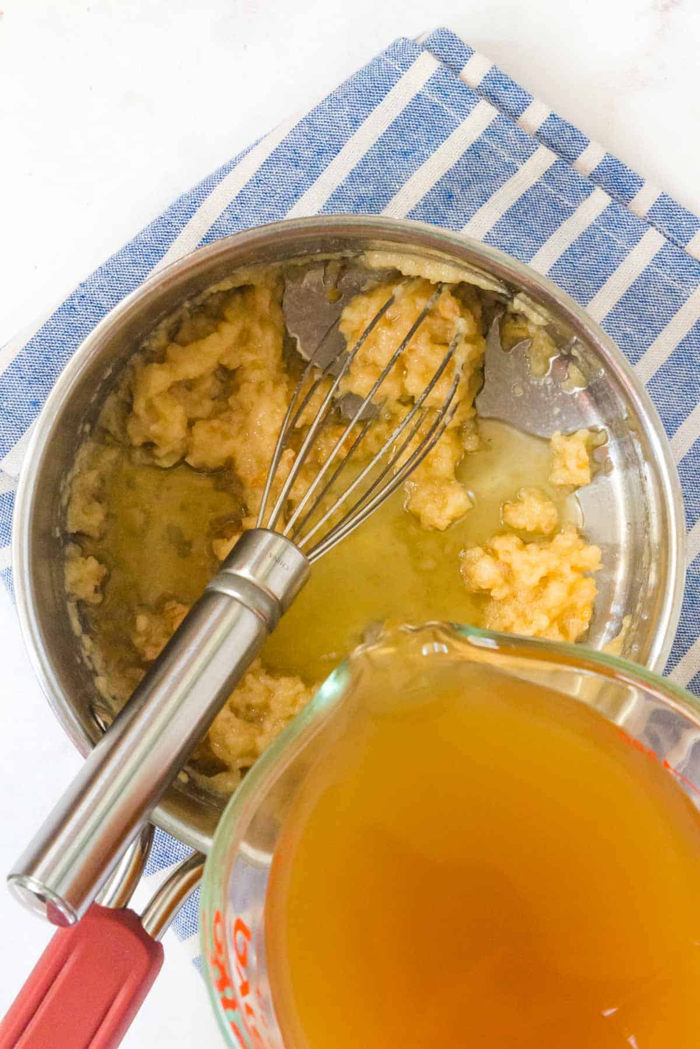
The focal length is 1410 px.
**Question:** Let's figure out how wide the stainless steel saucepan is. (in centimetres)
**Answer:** 17.5

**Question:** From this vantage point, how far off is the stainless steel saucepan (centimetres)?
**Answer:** 40.9

